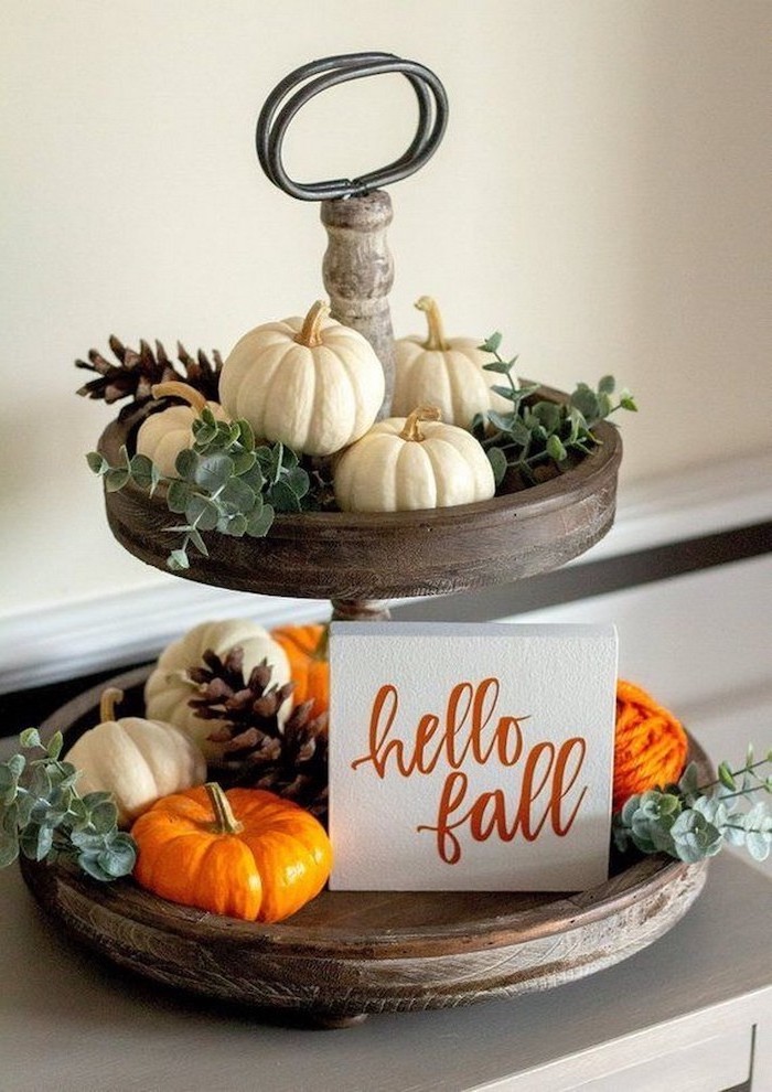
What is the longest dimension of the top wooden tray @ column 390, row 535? 23.1 centimetres
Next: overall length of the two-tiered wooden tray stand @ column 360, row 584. 46.1 centimetres
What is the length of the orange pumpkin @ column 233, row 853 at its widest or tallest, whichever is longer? 9.9 centimetres
